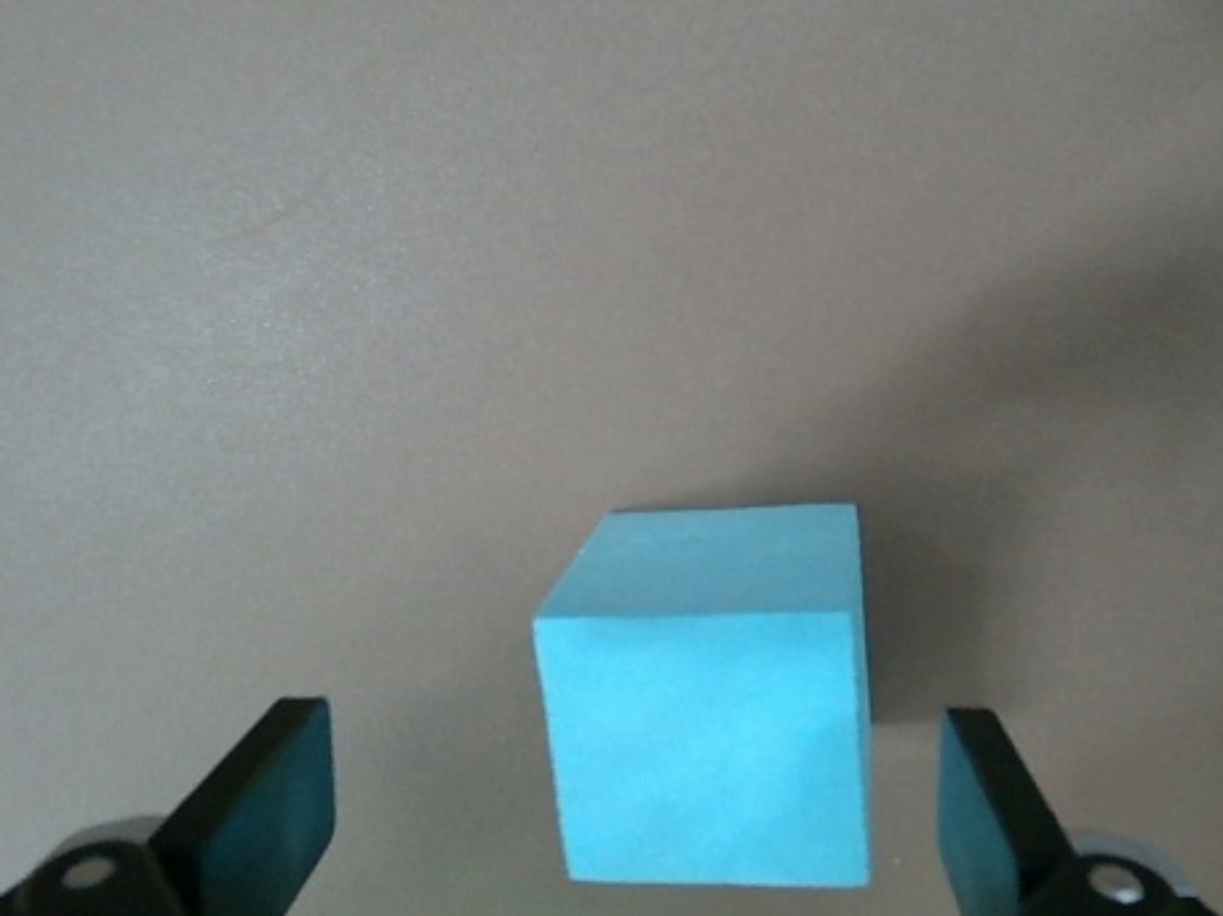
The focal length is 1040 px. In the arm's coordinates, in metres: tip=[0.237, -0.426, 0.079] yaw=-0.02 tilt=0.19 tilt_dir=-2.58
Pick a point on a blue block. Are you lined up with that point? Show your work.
Blue block: at (703, 634)
Where the gripper would land: (674, 663)
Gap right in the image ≈ 0.006 m
Gap up in the image ≈ 0.006 m
Image right, in the arm's axes = (cos(yaw), sin(yaw)) = (cos(-0.02), sin(-0.02)) = (1.000, -0.020)
Image up, in the arm's axes = (-sin(yaw), cos(yaw)) = (0.020, 1.000)
Move = gap right × image right + gap up × image up = 0.006 × (1.000, -0.020) + 0.006 × (0.020, 1.000) = (0.006, 0.006) m
Goal = tip + move = (0.237, -0.426) + (0.006, 0.006) = (0.243, -0.420) m
Distance to move = √(0.006² + 0.006²) = 0.008 m
Lined up (within 0.02 m)? 0.008 < 0.02, so yes
